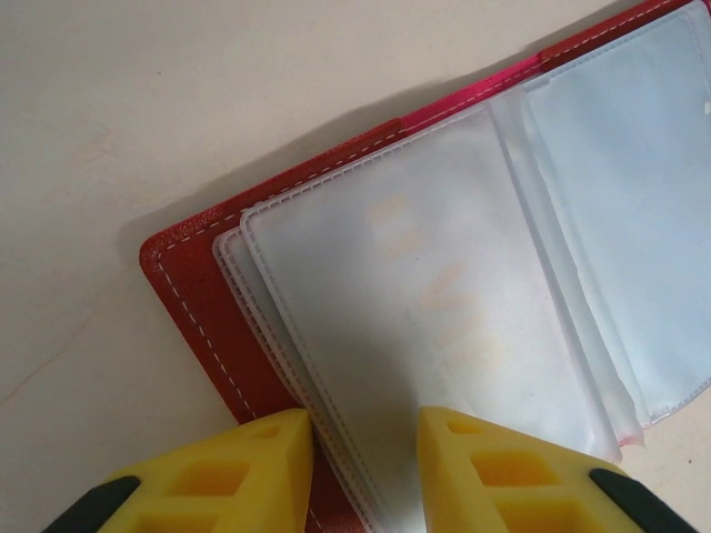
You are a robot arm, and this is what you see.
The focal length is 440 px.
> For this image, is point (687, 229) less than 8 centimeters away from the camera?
no
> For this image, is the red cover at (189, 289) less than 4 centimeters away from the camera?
no
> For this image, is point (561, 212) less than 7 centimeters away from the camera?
no
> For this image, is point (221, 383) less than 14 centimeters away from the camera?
yes
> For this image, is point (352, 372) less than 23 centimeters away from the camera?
yes
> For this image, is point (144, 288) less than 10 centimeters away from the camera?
yes
